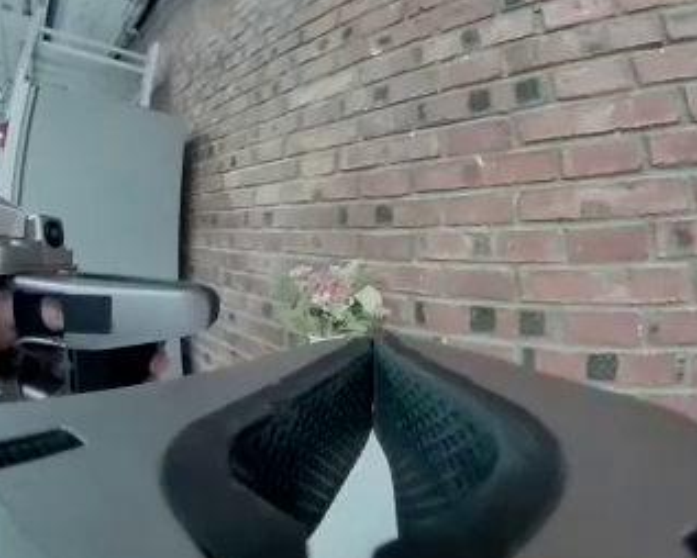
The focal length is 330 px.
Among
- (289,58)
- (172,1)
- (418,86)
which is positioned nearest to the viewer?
(418,86)

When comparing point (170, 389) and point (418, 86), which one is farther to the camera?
point (418, 86)

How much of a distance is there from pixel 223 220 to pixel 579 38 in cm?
105.6

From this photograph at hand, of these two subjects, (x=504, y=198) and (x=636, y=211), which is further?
(x=504, y=198)

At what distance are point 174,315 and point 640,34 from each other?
0.641m

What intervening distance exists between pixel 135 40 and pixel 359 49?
2.618 meters

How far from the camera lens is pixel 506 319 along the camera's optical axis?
51.4 cm

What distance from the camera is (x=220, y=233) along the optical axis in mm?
1068

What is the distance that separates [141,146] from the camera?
0.987 meters

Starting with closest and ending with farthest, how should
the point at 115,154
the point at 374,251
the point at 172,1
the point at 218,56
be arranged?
the point at 374,251 < the point at 115,154 < the point at 218,56 < the point at 172,1

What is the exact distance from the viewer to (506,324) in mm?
514

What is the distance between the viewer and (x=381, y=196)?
0.636 metres

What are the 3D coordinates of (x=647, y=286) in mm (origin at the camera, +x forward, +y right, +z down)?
(373, 404, 39)

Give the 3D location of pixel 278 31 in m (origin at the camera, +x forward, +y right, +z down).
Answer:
(0.804, -0.229, -0.720)

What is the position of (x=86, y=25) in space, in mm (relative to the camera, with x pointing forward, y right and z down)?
(1803, -2222, -1848)

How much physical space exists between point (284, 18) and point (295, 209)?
592 mm

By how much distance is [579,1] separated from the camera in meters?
0.330

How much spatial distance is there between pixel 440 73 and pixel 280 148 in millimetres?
476

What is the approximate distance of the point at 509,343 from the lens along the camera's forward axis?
1.696ft

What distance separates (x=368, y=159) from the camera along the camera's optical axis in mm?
645

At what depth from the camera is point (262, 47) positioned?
2.808 feet

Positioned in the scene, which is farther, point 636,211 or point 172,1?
point 172,1

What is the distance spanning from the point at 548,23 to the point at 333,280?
1.833ft
